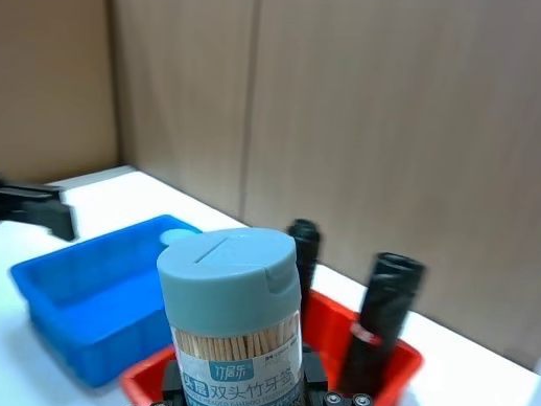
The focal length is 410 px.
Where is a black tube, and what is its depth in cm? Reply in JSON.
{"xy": [397, 274], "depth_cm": 35.4}
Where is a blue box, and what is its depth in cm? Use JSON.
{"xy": [93, 292], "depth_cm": 55.8}
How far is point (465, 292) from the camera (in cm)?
51.7
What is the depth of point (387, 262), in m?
0.366
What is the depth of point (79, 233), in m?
0.697
